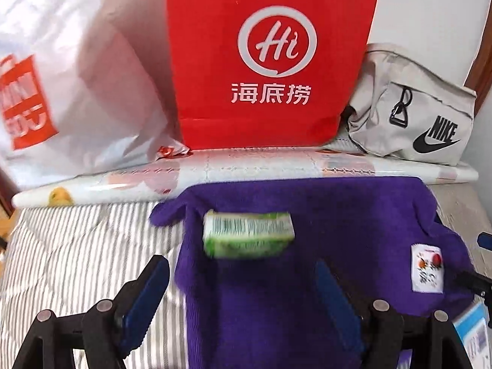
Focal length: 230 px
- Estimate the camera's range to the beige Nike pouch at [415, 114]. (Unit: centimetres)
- 26.3 centimetres
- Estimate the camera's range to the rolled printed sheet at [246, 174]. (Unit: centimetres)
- 24.6 centimetres
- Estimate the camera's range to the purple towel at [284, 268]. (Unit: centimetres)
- 22.1 centimetres
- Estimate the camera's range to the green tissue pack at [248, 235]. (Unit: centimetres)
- 18.3 centimetres
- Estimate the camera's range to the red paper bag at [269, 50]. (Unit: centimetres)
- 20.5 centimetres
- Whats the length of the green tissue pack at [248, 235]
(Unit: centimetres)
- 7.5 centimetres
